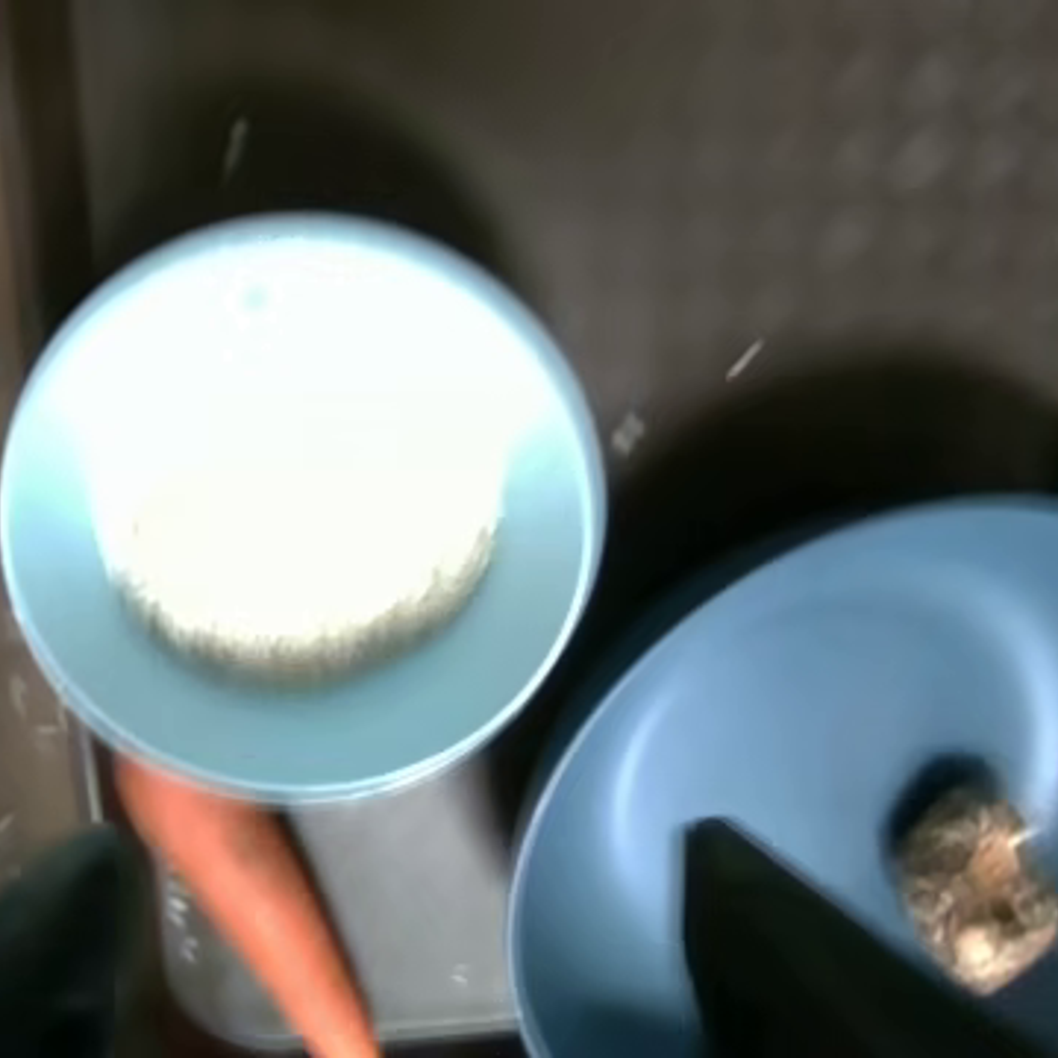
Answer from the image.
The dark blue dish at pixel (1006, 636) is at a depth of 26.0 cm.
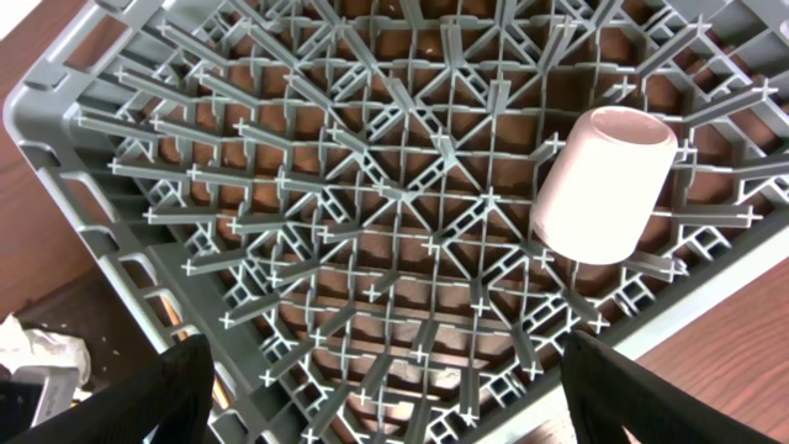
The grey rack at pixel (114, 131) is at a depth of 37.2 cm.
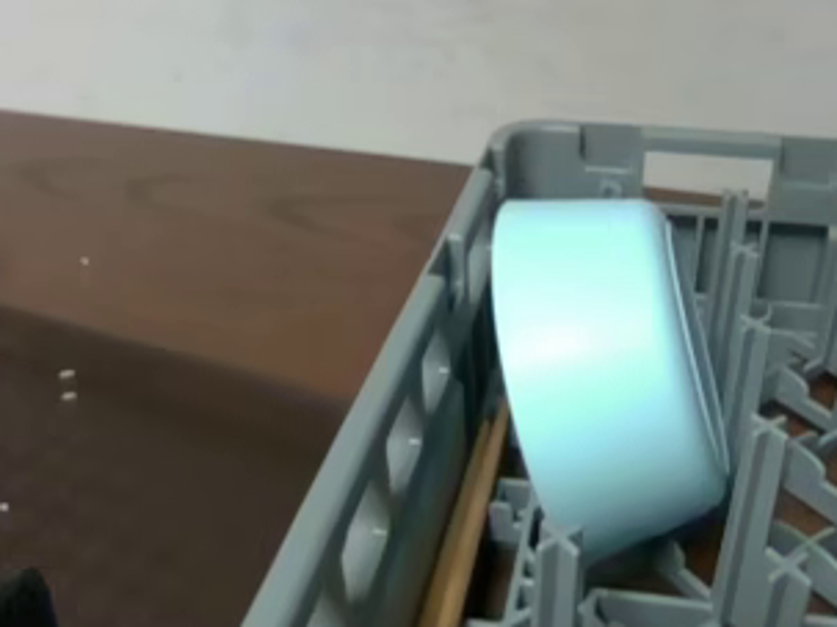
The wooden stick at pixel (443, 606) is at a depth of 27.4 cm.
